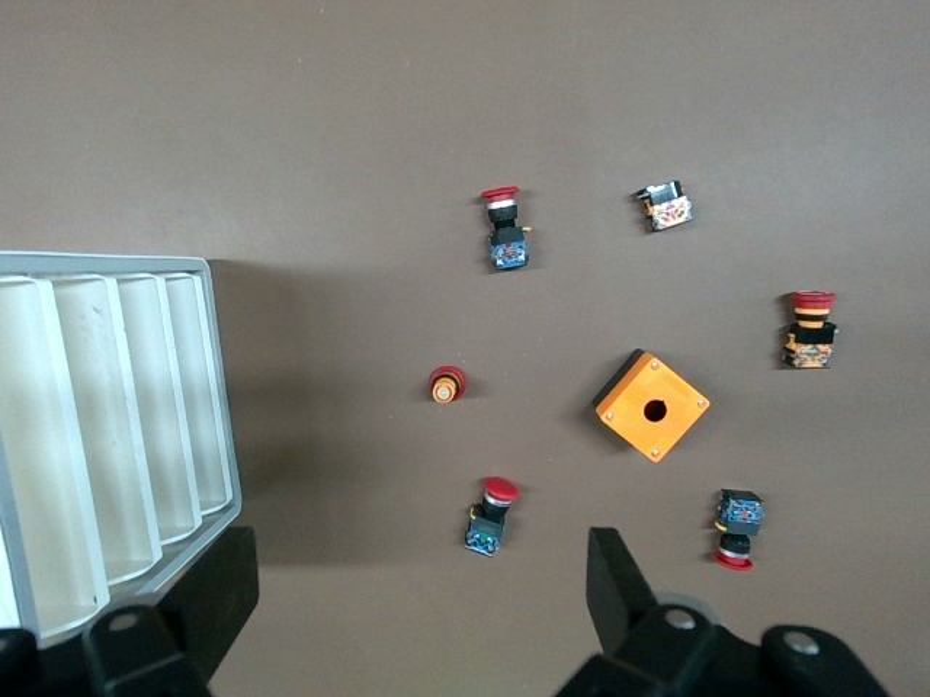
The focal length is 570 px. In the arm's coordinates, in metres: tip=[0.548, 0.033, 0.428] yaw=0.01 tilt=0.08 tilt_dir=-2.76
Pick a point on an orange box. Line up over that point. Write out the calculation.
Orange box: at (647, 405)
Going straight down, the gripper lands at: (492, 365)
Error right in the image: about 0.149 m
Error up in the image: about -0.032 m
Image right, in the arm's axes = (cos(yaw), sin(yaw)) = (cos(0.01), sin(0.01)) = (1.000, 0.010)
Image up, in the arm's axes = (-sin(yaw), cos(yaw)) = (-0.010, 1.000)
Move = error right * image right + error up * image up = 0.149 * (1.000, 0.010) + (-0.032) * (-0.010, 1.000) = (0.149, -0.031) m
New position = tip + move = (0.548, 0.033) + (0.149, -0.031) = (0.697, 0.002) m
Length of the move = sqrt(0.149^2 + (-0.031)^2) = 0.152 m
Lined up already (within 0.02 m)? 0.152 >= 0.02, so no
